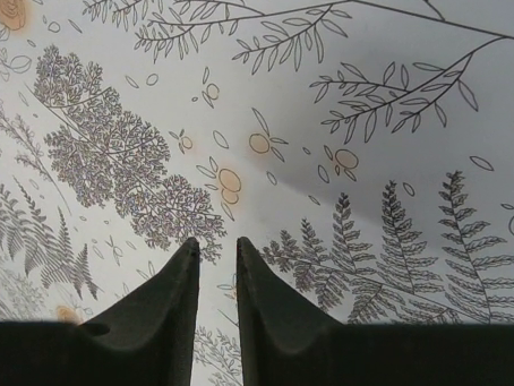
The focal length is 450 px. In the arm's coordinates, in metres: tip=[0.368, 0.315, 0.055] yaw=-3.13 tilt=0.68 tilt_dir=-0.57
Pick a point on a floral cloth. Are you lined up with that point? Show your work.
Floral cloth: at (217, 245)
Where the gripper would land if it went straight down: (272, 197)
Gap right in the image ≈ -0.026 m
Gap up in the image ≈ -0.036 m
Image right, in the arm's axes = (cos(yaw), sin(yaw)) = (cos(-3.13), sin(-3.13)) = (-1.000, -0.012)
Image up, in the arm's axes = (-sin(yaw), cos(yaw)) = (0.012, -1.000)
Move = gap right * image right + gap up * image up = -0.026 * (-1.000, -0.012) + (-0.036) * (0.012, -1.000) = (0.026, 0.036) m
Target = tip + move = (0.368, 0.315) + (0.026, 0.036) = (0.394, 0.351) m
Length of the move = sqrt(0.026^2 + 0.036^2) = 0.044 m
Lined up (within 0.02 m)? 0.044 >= 0.02, so no
